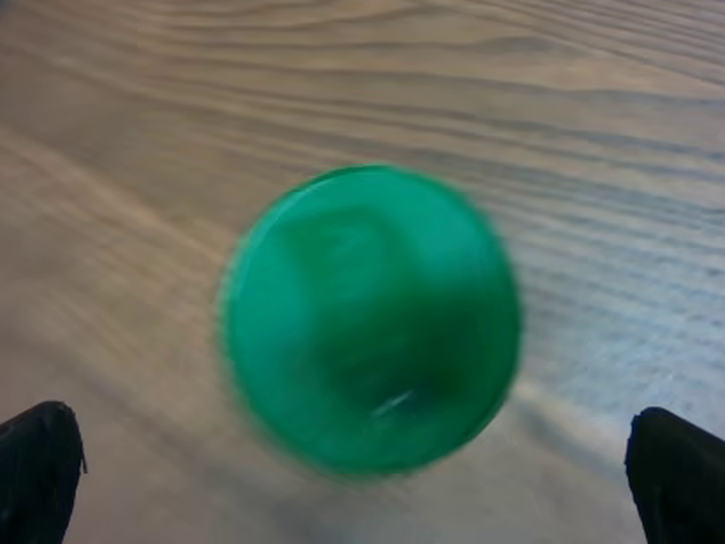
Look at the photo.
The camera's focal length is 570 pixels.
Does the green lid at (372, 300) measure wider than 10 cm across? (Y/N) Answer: N
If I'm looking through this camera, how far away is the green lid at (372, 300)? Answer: approximately 11.9 cm
